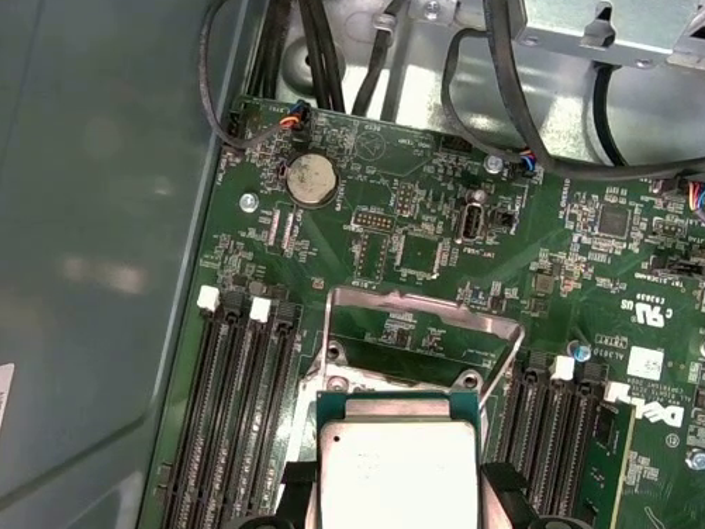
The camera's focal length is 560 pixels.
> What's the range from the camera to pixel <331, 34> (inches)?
Somewhere near 9.4 in.
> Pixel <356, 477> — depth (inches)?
6.0 in.
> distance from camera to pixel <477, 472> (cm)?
About 15.0 cm.
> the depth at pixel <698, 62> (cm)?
The camera is 23.8 cm from pixel <698, 62>.
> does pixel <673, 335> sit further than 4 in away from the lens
yes
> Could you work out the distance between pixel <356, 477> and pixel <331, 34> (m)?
They're about 0.180 m apart.
